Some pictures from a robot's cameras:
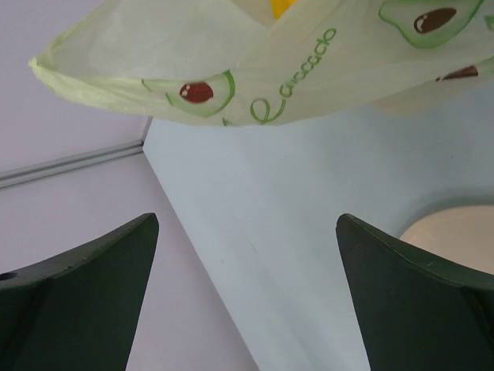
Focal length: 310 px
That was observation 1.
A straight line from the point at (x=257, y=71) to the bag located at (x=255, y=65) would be 5 mm long.
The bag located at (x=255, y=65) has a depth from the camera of 206 mm.
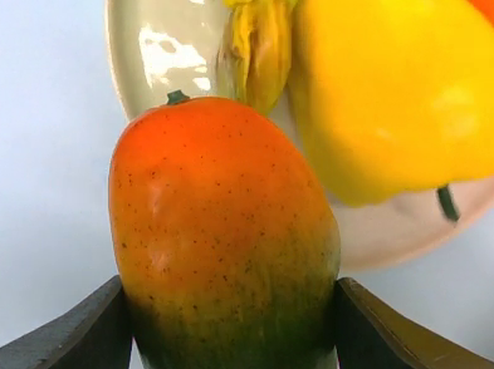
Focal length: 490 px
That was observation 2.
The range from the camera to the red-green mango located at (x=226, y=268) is 120 mm.
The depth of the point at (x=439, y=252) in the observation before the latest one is 323 mm.
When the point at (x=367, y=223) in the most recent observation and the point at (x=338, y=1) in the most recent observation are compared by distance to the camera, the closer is the point at (x=338, y=1) in the most recent observation.
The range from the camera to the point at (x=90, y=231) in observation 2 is 215 mm.
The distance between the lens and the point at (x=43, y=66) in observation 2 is 204 mm.
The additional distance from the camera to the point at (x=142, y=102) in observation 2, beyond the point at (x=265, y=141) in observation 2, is 78 mm.
